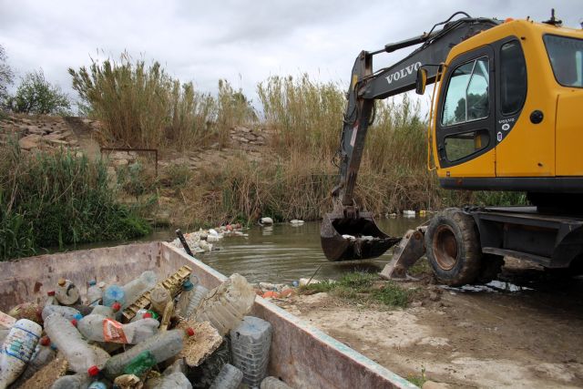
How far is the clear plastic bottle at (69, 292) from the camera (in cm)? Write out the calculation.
Edge pixels: (67, 279), (67, 306)
Actual size ~ 20.6 cm
Size in the image = 306 - 279 = 27 px
Focal length ~ 470 px
Depth = focal length * actual size / size in the image = 470 * 20.6 / 27 = 358.6 cm
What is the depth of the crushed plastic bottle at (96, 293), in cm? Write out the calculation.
Edge pixels: (95, 280), (92, 306)
Actual size ~ 22.5 cm
Size in the image = sqrt((95 - 92)**2 + (306 - 280)**2) = 26 px
Depth = focal length * actual size / size in the image = 470 * 22.5 / 26 = 406.7 cm
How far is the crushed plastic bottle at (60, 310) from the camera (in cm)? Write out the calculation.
Edge pixels: (41, 311), (81, 313)
Actual size ~ 26.7 cm
Size in the image = sqrt((81 - 41)**2 + (313 - 311)**2) = 40 px
Depth = focal length * actual size / size in the image = 470 * 26.7 / 40 = 313.7 cm
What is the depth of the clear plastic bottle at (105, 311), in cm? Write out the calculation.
Edge pixels: (93, 307), (119, 312)
Actual size ~ 17.0 cm
Size in the image = sqrt((119 - 93)**2 + (312 - 307)**2) = 26 px
Depth = focal length * actual size / size in the image = 470 * 17.0 / 26 = 307.3 cm
